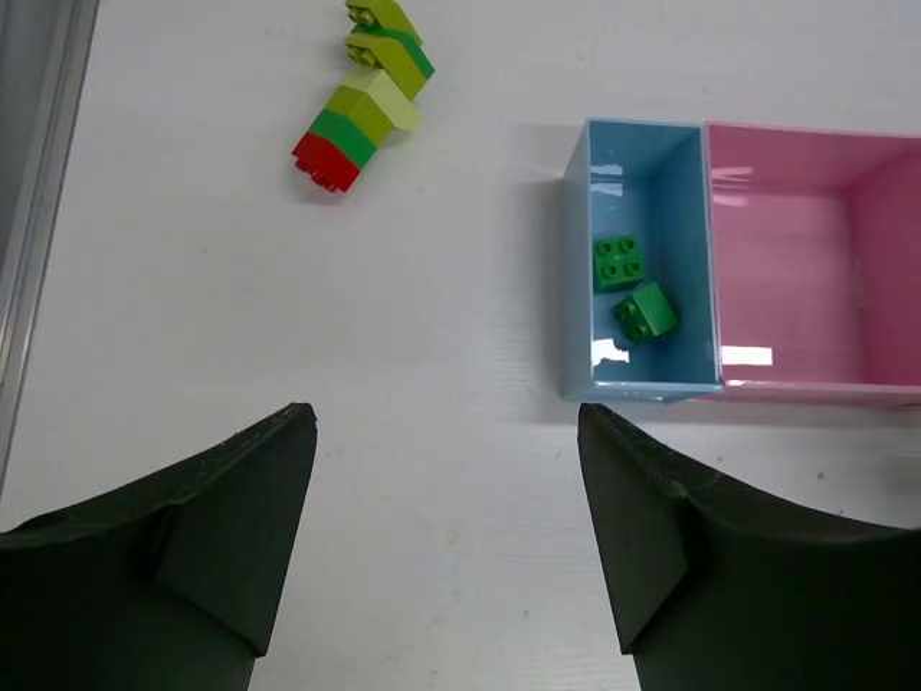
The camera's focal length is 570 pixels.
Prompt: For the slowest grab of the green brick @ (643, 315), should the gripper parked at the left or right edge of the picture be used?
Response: left

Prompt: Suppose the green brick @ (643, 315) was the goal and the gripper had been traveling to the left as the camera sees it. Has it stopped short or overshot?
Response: overshot

